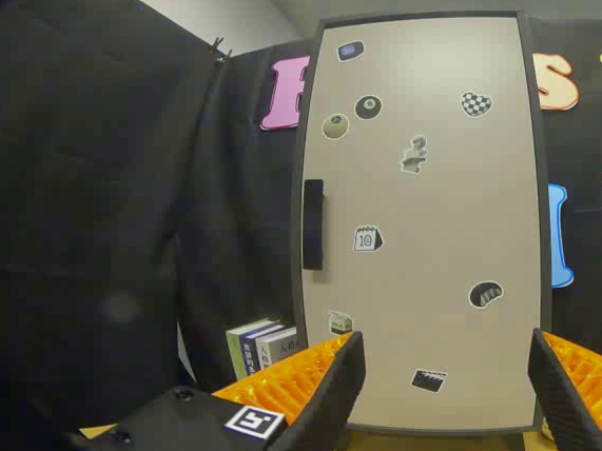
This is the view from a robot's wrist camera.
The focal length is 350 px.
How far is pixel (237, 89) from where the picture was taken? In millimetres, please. 1284
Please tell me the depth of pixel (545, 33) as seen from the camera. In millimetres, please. 694
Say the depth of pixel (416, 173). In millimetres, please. 463
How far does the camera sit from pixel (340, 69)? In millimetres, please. 541
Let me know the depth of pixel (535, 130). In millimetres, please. 380
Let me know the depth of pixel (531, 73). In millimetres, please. 383
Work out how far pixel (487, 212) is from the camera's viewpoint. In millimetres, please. 412
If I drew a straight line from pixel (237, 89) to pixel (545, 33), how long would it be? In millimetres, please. 1136
